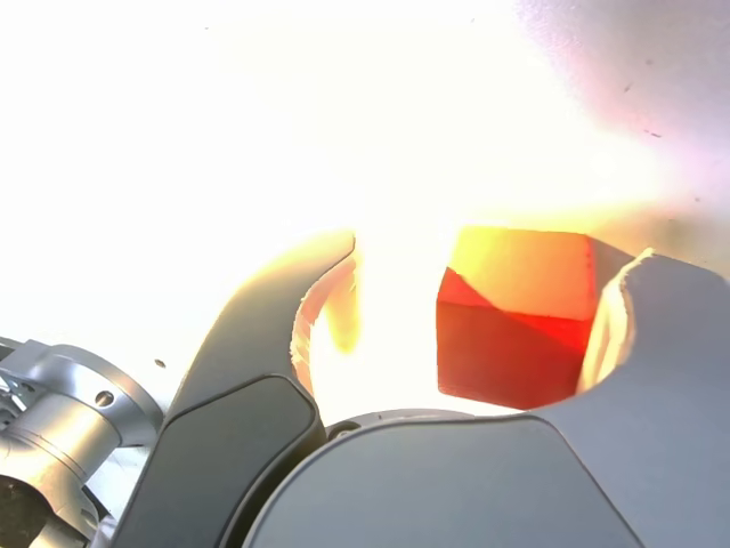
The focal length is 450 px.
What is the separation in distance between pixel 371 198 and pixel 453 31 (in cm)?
5.8

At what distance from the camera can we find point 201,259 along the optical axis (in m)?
0.210

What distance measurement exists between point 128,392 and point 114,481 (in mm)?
264

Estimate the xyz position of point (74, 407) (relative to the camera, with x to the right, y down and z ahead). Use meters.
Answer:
(-0.200, 0.092, 0.307)

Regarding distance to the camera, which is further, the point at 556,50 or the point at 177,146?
the point at 177,146

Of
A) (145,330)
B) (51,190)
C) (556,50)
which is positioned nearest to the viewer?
(556,50)

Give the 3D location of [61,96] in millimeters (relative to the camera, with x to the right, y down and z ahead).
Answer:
(-122, -72, 178)

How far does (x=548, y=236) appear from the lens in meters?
0.129

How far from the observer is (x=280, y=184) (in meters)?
0.166

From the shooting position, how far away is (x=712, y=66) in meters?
0.101

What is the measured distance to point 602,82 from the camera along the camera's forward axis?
110 mm

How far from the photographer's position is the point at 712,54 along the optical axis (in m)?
0.100

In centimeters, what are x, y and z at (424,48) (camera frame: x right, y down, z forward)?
(1.7, -6.1, 12.0)

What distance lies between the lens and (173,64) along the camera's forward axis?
0.150 meters

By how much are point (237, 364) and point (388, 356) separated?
0.133m

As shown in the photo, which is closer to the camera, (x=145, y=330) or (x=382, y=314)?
(x=382, y=314)

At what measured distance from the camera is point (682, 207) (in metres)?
0.121

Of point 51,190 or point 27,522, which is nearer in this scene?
point 51,190

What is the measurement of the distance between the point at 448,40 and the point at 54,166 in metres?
0.189

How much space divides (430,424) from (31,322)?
14.13 inches

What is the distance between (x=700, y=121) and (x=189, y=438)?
0.132 metres

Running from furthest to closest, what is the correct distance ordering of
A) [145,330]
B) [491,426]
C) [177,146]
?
[145,330] → [177,146] → [491,426]

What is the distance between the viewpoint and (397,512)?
5.1 cm
